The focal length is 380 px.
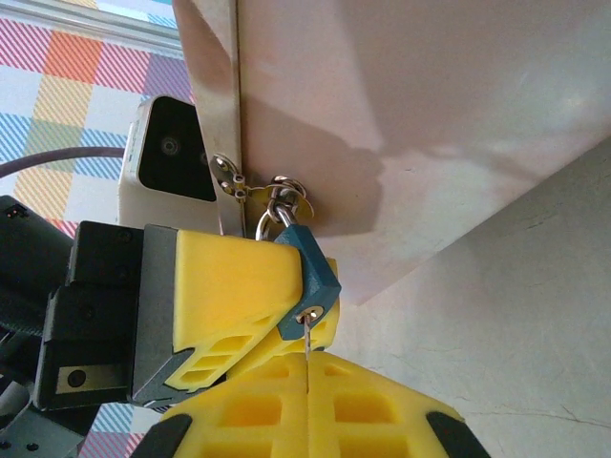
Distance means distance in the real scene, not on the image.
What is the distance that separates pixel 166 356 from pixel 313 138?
72 mm

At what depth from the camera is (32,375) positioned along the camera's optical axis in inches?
8.01

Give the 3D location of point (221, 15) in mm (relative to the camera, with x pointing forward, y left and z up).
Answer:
(76, 16, 44)

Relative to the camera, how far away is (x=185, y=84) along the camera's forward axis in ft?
2.42

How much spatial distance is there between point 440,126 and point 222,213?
0.269 feet

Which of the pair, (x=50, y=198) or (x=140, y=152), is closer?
(x=140, y=152)

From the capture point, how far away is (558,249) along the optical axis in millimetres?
157

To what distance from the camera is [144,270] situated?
0.13m

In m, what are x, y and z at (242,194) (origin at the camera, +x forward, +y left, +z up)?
(0.127, 0.020, 0.012)

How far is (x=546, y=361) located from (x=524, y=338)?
0.01 meters

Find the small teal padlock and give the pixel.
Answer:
(321, 272)

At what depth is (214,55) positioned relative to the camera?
85mm

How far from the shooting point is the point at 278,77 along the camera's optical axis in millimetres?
90

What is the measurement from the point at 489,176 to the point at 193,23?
3.61 inches

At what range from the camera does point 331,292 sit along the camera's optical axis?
0.10 meters

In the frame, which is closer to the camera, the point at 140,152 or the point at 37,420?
the point at 140,152

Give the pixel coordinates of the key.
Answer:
(307, 344)

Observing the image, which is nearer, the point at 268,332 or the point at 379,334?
the point at 268,332

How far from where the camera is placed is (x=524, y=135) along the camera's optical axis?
9.9 cm
